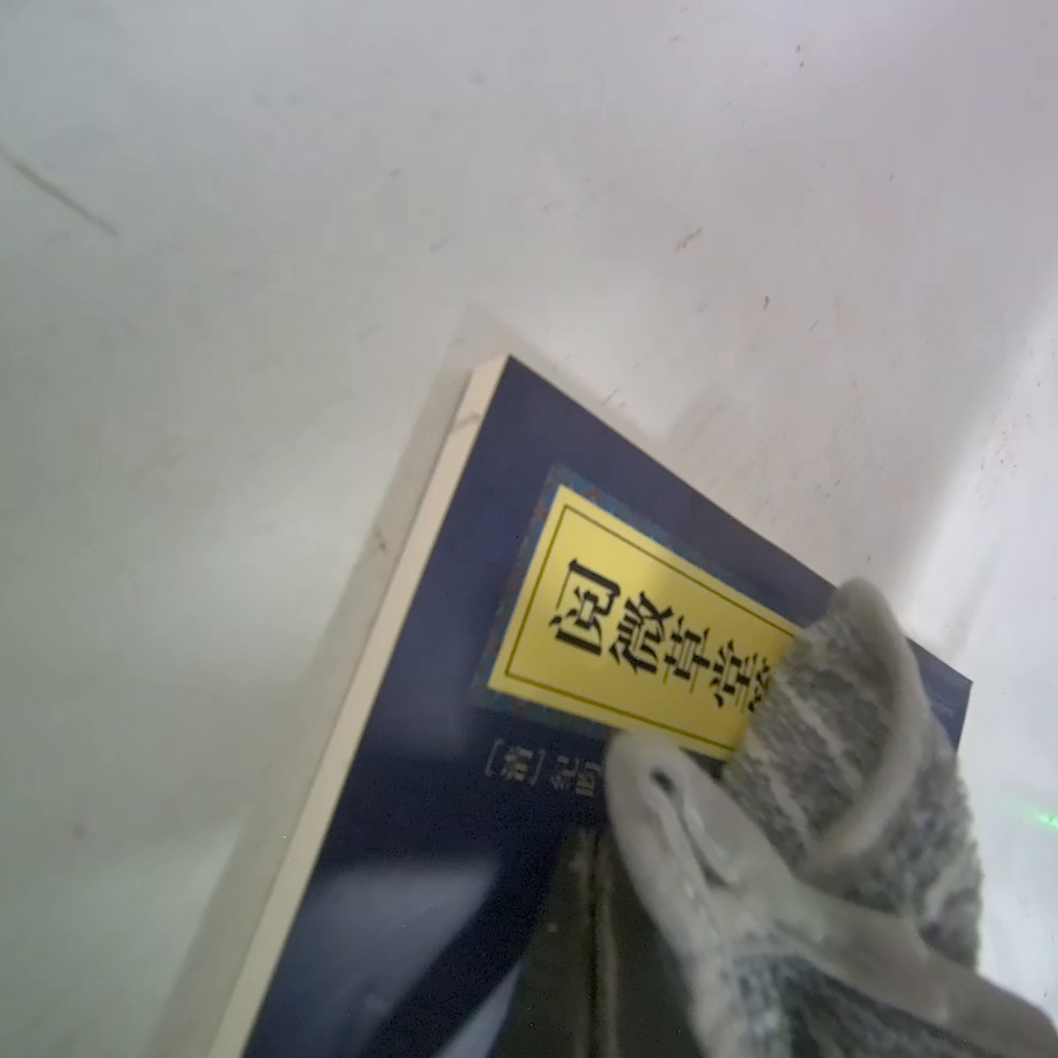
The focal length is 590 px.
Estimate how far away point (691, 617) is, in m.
0.112
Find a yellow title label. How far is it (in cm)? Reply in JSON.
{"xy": [633, 644], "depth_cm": 10.4}
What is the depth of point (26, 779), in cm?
6.0
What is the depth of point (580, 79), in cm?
9.8
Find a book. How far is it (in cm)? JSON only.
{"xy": [592, 607], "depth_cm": 9.9}
